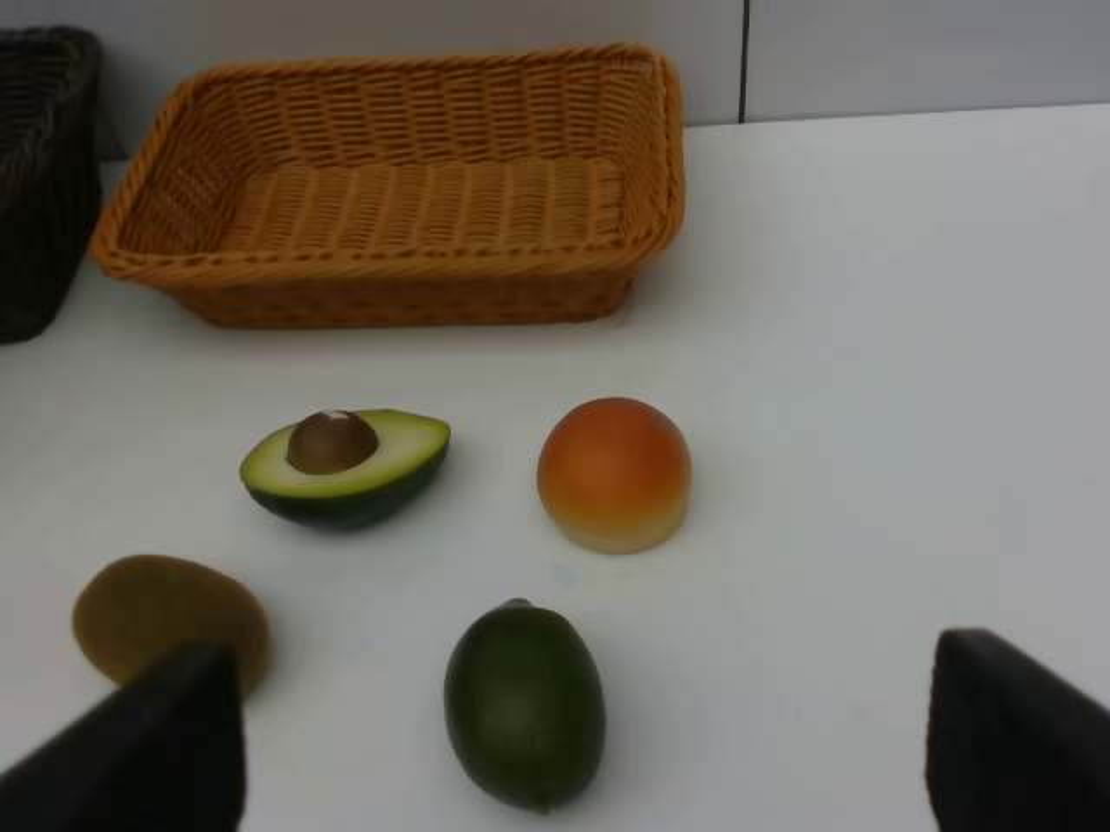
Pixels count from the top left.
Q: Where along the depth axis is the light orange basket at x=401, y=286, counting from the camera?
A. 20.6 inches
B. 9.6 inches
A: A
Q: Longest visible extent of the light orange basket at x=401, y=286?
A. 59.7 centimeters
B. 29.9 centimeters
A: B
